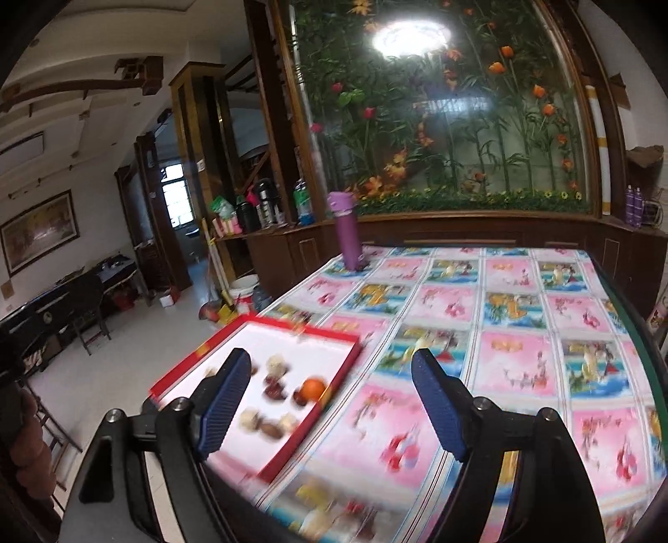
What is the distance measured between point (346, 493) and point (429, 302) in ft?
1.25

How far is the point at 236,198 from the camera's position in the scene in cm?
219.6

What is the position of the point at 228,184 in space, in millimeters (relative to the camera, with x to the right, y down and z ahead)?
(-939, -897, 2118)

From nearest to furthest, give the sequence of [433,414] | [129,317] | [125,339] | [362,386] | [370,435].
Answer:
1. [433,414]
2. [370,435]
3. [362,386]
4. [125,339]
5. [129,317]

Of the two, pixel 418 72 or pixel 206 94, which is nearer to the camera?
pixel 418 72

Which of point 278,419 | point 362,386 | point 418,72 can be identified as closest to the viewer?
point 278,419

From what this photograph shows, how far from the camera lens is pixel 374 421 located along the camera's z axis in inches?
10.55

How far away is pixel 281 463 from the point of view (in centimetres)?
22.2

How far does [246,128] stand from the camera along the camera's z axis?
425.4cm

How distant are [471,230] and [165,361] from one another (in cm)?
234.8

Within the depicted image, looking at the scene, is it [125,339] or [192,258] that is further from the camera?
[192,258]

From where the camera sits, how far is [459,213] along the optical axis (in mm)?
1221

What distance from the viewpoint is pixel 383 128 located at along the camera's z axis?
1271 mm

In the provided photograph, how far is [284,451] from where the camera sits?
0.23m

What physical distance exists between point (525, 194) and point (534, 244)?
27.7cm

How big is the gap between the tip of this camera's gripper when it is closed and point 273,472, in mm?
190

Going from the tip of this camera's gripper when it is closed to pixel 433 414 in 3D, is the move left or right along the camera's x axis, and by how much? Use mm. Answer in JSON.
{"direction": "right", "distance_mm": 41}

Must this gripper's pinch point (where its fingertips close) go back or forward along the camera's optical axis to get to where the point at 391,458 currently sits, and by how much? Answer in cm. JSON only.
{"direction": "forward", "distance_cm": 8.5}

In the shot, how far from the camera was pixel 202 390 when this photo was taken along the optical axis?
0.08 m

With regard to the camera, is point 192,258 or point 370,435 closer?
point 370,435

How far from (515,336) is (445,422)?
356 mm

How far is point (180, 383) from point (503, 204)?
152.8 centimetres

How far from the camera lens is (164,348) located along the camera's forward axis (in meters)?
1.93

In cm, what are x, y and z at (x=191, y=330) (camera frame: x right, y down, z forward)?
(-133.6, 45.8, 217.8)

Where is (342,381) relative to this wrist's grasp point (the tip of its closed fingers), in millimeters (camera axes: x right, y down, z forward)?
(16, 101, 211)

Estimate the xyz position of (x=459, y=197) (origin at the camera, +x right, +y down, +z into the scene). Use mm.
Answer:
(720, -476, 1260)

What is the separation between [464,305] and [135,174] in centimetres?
505.2
